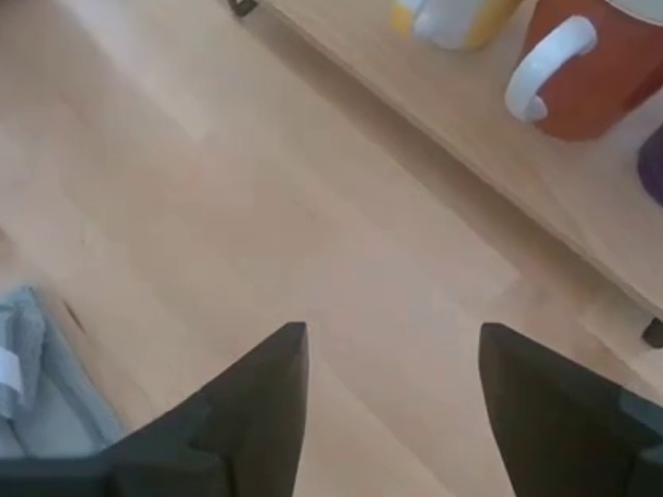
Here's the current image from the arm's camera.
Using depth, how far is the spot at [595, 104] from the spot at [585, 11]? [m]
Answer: roughly 0.068 m
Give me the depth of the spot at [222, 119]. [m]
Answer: I'd estimate 0.400 m.
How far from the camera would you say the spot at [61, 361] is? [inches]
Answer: Close to 13.4 in.
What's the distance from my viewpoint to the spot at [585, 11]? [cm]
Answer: I'd estimate 23.8 cm.
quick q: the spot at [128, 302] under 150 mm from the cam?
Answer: No.
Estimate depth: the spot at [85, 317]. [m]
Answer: Estimated at 0.358 m.
